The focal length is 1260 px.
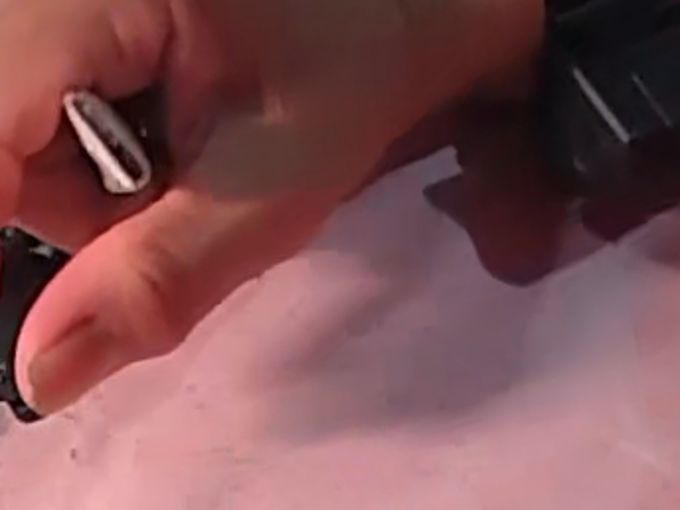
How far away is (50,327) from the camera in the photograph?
0.710 ft

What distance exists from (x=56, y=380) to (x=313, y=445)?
0.076m

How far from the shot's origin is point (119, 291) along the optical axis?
0.221 m

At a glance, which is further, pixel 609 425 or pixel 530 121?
pixel 530 121

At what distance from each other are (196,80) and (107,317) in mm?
48

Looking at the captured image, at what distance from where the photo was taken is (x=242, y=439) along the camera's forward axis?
275mm

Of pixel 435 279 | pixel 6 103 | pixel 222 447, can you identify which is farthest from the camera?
pixel 435 279

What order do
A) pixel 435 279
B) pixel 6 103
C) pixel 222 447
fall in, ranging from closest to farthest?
pixel 6 103 → pixel 222 447 → pixel 435 279

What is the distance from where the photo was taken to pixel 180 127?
0.241 meters

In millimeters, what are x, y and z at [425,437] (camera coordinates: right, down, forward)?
(19, 41, 280)

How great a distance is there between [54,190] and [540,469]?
0.394ft

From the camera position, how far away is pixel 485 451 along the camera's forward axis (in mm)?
278

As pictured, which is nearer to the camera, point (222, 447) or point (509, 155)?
point (222, 447)

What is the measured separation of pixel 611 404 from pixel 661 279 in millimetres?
39

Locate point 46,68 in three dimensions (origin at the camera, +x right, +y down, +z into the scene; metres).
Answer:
(-0.051, -0.032, 0.219)

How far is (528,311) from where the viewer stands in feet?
0.984

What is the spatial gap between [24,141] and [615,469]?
0.474 feet

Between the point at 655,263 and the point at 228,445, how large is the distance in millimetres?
114

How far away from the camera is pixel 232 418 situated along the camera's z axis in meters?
0.278

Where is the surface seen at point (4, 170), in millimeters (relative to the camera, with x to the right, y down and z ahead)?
(-59, -15, 220)

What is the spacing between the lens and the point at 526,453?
10.96 inches

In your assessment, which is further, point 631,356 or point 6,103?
point 631,356

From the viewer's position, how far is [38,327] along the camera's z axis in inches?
8.49
